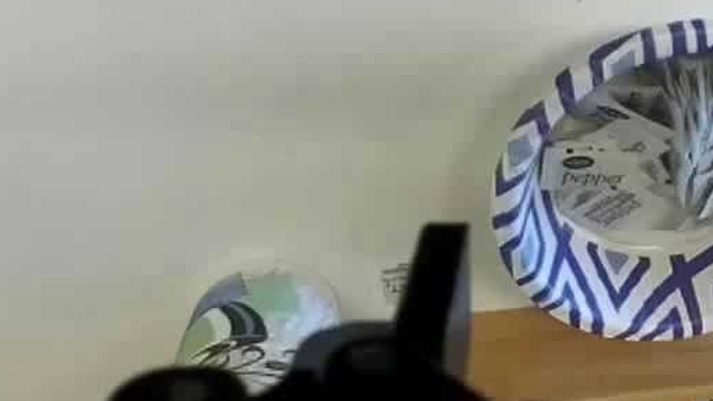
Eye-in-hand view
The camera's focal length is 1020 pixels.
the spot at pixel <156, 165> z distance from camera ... 42 cm.
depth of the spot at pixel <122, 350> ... 48 cm.
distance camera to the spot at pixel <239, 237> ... 44 cm.
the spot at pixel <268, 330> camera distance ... 40 cm.
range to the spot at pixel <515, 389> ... 43 cm.
